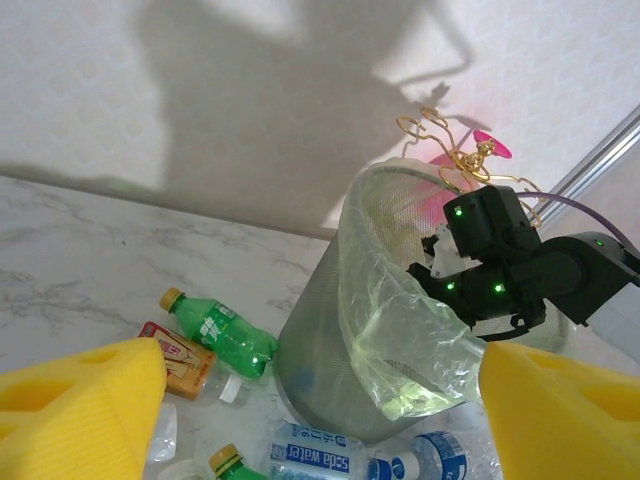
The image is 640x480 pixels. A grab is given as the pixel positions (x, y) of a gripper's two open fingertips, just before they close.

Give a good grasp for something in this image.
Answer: [[211, 388], [240, 402]]

